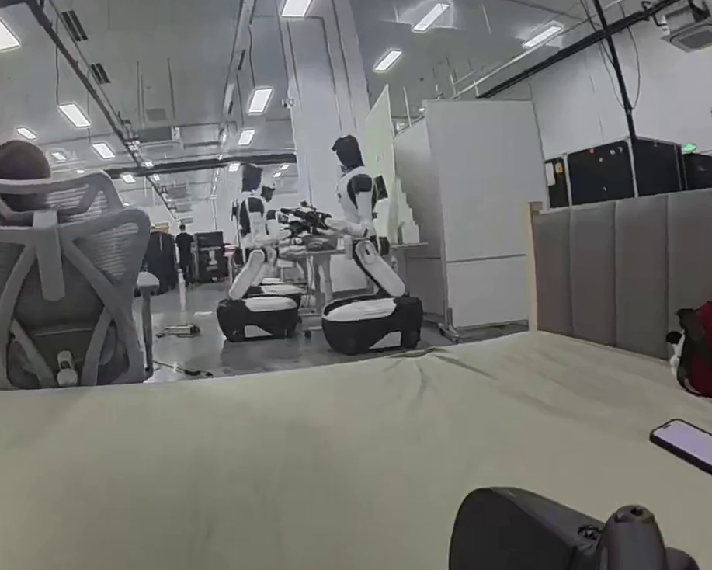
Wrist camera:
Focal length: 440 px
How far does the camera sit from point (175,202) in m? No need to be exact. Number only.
6.7
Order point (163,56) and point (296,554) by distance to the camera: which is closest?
point (296,554)
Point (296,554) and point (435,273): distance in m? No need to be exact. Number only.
3.2
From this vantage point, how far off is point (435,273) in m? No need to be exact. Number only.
3.5
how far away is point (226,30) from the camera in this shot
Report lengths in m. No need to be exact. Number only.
6.2
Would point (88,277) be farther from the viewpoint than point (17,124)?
No
